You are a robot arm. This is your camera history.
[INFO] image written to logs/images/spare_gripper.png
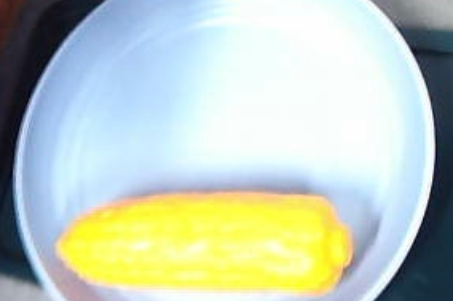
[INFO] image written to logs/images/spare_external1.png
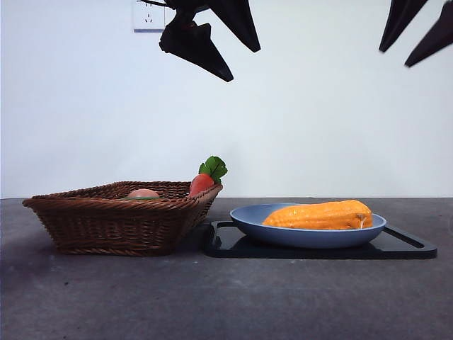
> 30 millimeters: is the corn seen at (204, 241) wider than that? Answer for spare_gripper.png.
Yep
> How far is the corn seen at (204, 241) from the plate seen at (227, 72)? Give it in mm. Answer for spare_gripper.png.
104
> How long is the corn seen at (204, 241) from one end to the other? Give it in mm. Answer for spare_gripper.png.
133
